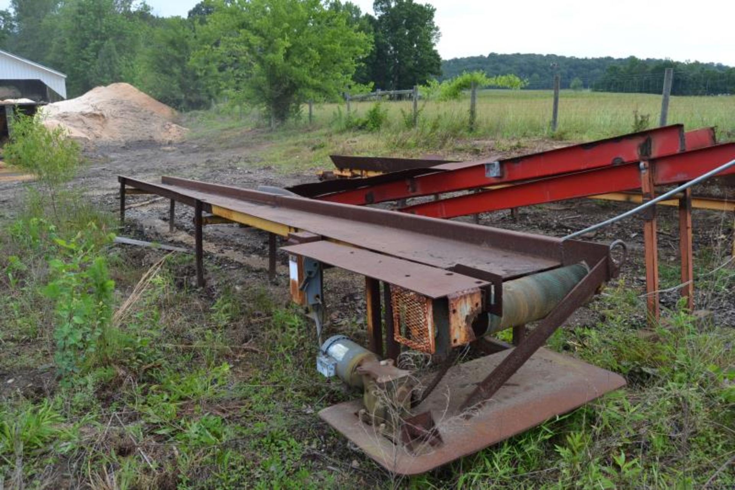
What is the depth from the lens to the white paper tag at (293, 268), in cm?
313.3
